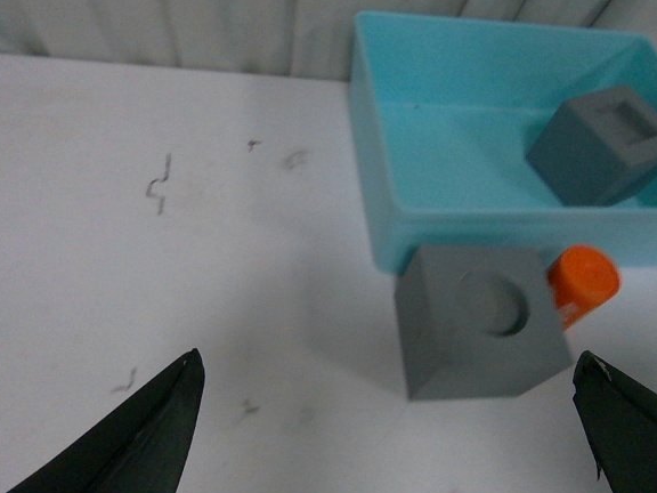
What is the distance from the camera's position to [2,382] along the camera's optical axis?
0.305 m

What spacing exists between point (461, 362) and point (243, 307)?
6.83 inches

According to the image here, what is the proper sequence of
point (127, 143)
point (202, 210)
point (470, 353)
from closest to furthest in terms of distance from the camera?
1. point (470, 353)
2. point (202, 210)
3. point (127, 143)

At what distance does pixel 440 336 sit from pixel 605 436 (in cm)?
18.8

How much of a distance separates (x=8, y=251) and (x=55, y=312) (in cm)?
7.1

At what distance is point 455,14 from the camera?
0.454 meters

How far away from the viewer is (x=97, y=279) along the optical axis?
1.172 feet

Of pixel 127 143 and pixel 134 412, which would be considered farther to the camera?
pixel 127 143

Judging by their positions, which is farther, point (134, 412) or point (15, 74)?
point (15, 74)

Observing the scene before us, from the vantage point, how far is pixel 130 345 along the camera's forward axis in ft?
1.083

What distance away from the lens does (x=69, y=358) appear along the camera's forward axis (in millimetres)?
320

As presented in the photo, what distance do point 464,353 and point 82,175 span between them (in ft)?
1.171

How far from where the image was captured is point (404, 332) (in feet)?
1.114

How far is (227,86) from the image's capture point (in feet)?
1.630

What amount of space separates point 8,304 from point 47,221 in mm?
77

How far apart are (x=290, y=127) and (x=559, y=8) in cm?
28.9

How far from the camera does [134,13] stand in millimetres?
440

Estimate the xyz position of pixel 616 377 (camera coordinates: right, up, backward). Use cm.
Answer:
(5.7, -2.6, -8.8)

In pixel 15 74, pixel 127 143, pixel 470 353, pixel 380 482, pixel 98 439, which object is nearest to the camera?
pixel 98 439

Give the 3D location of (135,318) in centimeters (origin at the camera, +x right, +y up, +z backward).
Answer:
(-14.5, -5.4, -34.2)

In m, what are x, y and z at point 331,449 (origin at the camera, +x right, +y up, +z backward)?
(0.002, -0.137, -0.302)

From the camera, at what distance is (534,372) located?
0.905ft

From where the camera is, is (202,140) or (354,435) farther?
(202,140)
